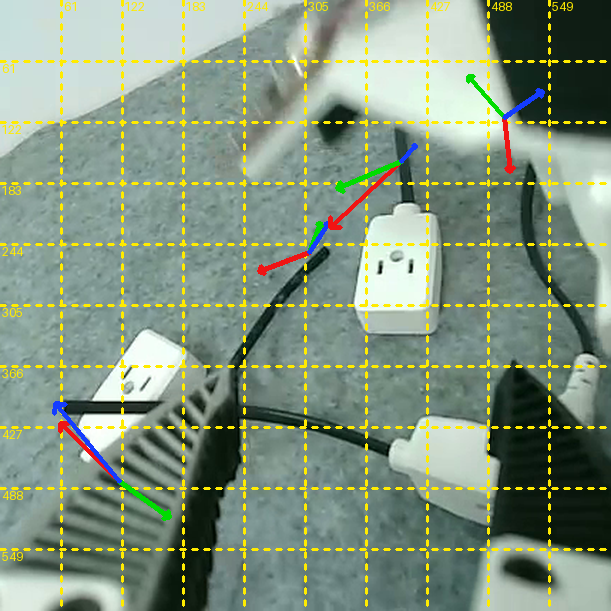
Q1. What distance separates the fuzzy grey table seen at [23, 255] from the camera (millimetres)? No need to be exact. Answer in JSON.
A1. {"estimate_mm": 373}

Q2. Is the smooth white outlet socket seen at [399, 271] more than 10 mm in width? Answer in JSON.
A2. {"estimate": true}

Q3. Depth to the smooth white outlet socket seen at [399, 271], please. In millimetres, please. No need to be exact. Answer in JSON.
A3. {"estimate_mm": 247}

